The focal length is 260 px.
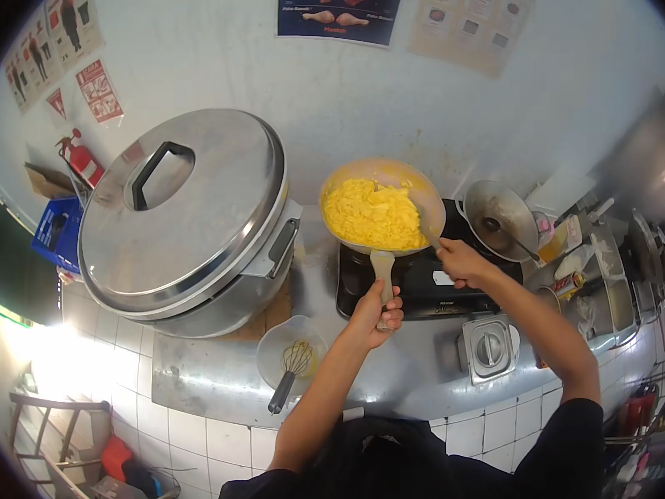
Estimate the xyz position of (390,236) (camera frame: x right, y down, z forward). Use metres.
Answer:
(0.133, -0.030, 0.580)

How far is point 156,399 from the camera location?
1.759 ft

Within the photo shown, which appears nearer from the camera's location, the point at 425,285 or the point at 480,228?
the point at 480,228

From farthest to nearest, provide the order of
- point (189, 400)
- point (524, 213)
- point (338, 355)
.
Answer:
point (524, 213) → point (189, 400) → point (338, 355)

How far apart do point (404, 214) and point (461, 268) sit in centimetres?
23.9

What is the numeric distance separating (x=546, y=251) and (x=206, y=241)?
1.06 m

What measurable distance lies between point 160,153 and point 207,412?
2.127 ft

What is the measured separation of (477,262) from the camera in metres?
0.37

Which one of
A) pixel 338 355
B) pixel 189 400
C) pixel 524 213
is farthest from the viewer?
pixel 524 213

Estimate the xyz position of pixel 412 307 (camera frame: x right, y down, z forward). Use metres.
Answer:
(0.246, 0.179, 0.748)

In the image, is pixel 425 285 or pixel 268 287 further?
pixel 425 285

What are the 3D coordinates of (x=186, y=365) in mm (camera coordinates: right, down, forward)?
(-427, 332, 597)

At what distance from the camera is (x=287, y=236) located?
1.387 ft

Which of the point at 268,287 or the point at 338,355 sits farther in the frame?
the point at 268,287

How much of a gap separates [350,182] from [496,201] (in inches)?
18.95

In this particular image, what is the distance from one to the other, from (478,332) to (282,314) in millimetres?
539

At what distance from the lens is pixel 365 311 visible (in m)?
0.40

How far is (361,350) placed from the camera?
14.81 inches

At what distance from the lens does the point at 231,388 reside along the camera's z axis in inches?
22.88

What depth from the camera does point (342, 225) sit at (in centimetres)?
59.3

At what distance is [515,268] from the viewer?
2.143ft

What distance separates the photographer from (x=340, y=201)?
24.65 inches

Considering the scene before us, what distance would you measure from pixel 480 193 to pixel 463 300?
0.35 metres
